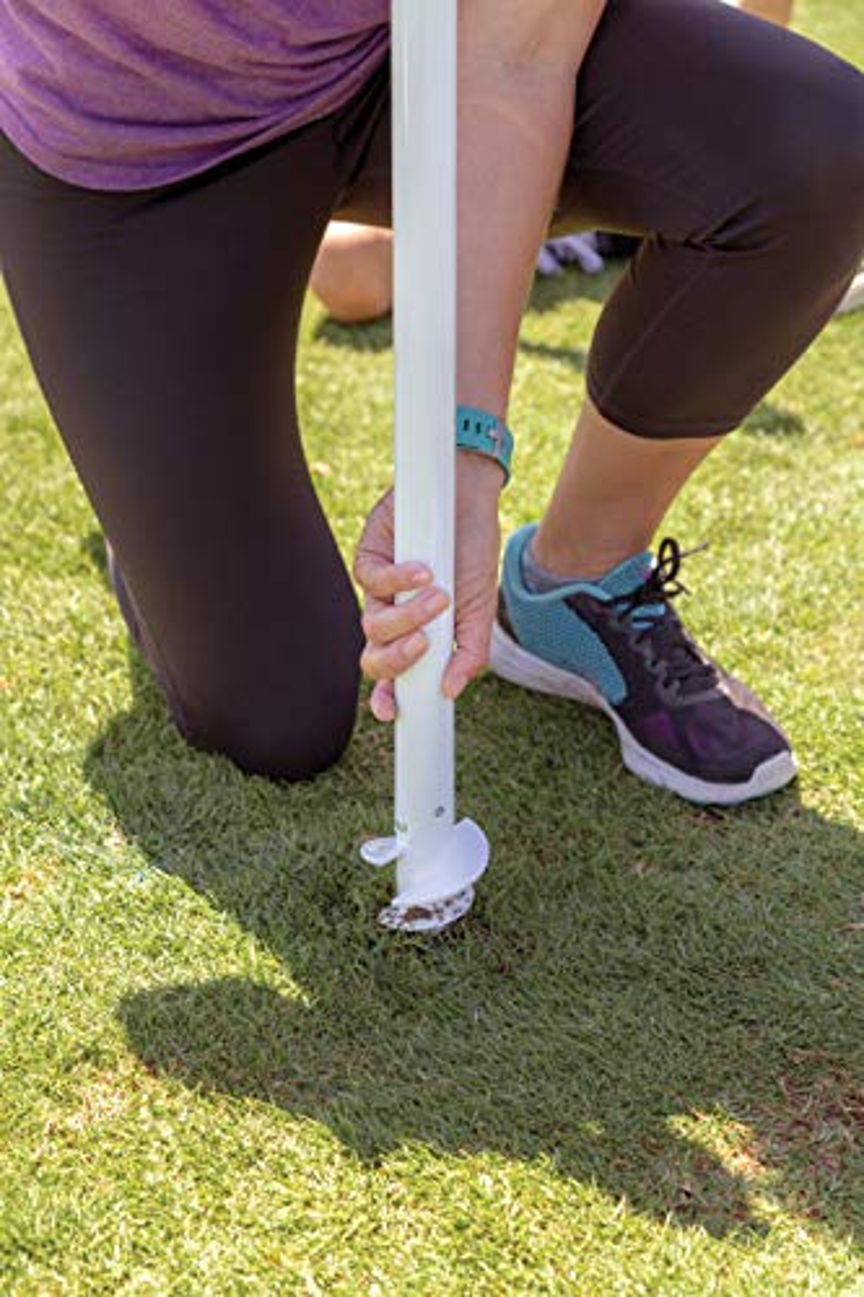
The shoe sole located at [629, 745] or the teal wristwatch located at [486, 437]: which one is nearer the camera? the teal wristwatch
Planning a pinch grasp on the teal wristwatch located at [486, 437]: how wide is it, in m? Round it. 0.02 metres
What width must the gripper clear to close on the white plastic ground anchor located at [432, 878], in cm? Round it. 7 centimetres
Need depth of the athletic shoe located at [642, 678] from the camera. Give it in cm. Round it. 173 centimetres
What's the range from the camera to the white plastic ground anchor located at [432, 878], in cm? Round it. 153 centimetres
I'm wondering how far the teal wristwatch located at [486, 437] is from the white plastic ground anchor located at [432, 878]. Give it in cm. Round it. 26 centimetres
